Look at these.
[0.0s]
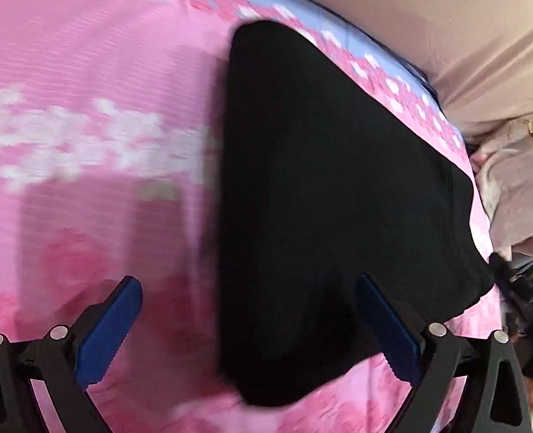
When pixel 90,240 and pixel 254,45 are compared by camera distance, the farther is pixel 254,45.
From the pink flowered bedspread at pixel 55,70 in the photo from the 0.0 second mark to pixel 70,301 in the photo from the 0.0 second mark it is 15 cm.
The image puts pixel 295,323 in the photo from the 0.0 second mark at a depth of 12 cm.
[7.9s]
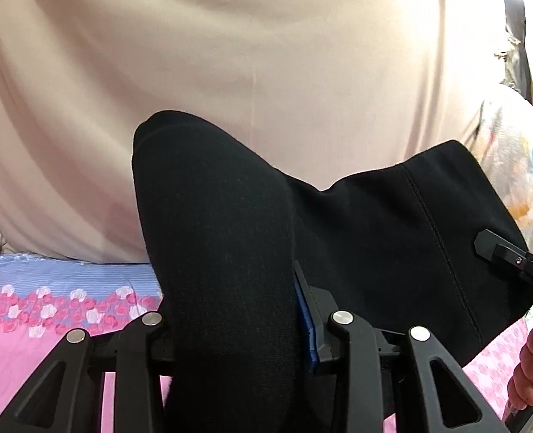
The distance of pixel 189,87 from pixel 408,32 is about 41 cm.
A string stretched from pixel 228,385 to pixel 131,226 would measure 43 cm.
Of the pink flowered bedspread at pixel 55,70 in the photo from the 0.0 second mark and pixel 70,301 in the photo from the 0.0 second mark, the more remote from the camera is the pink flowered bedspread at pixel 55,70 in the photo from the 0.0 second mark.
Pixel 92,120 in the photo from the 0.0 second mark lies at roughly 12 cm from the camera.
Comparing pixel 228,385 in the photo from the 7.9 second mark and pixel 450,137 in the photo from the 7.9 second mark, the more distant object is pixel 450,137 in the photo from the 7.9 second mark.
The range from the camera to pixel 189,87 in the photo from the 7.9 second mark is 30 cm.
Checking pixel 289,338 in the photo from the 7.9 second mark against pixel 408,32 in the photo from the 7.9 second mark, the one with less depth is pixel 289,338 in the photo from the 7.9 second mark.
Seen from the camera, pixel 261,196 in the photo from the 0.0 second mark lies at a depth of 13 cm.
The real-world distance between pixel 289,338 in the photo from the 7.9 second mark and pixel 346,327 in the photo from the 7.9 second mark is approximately 2 cm.
